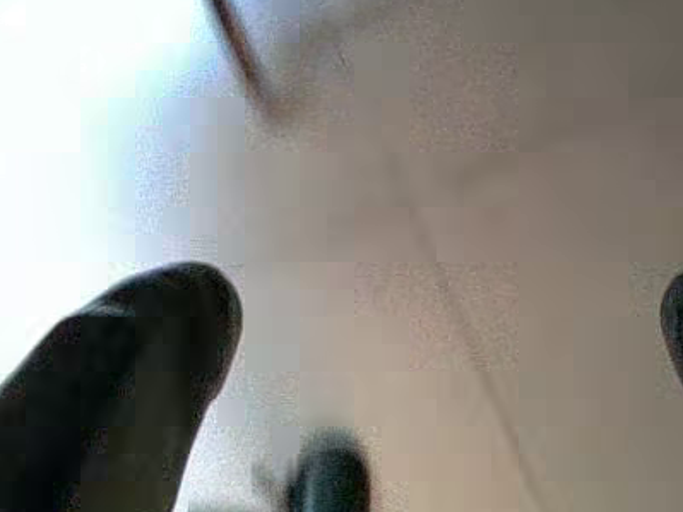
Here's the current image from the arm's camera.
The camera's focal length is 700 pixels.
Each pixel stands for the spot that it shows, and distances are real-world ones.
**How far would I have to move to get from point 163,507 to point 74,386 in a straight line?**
It comes to 0.021 metres.

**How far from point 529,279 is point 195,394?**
roughly 0.584 metres

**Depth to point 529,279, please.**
0.640 metres, roughly.

